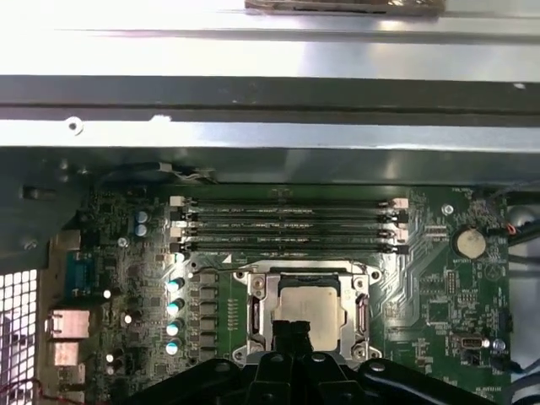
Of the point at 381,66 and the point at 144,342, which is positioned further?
the point at 381,66

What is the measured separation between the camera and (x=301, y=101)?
0.283ft

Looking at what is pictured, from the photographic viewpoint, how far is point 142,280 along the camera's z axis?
9.11 inches

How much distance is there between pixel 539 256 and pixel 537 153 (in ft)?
0.71

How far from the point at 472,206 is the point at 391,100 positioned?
191mm

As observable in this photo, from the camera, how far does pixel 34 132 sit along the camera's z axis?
8.7 cm

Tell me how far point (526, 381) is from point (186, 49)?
331 mm

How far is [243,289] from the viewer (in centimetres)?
23.2

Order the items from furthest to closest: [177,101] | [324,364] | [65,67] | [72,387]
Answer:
1. [65,67]
2. [72,387]
3. [324,364]
4. [177,101]

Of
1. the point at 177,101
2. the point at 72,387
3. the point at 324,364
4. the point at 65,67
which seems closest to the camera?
the point at 177,101

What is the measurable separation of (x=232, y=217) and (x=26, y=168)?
12.2 centimetres

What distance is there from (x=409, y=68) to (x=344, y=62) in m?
0.05

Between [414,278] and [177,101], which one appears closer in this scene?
[177,101]

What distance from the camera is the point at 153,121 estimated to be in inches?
3.43

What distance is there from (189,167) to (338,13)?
0.18 meters

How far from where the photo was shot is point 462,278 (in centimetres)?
23.4

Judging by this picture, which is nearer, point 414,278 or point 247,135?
point 247,135

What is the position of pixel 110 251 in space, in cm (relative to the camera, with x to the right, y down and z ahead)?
(-10.9, 3.2, 23.2)

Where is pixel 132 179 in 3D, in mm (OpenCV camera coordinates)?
(-89, -18, 219)

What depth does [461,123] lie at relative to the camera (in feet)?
0.29

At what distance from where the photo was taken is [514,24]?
0.27m

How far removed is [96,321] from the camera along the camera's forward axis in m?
0.21

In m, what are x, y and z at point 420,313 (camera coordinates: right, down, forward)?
(0.107, 0.075, 0.233)
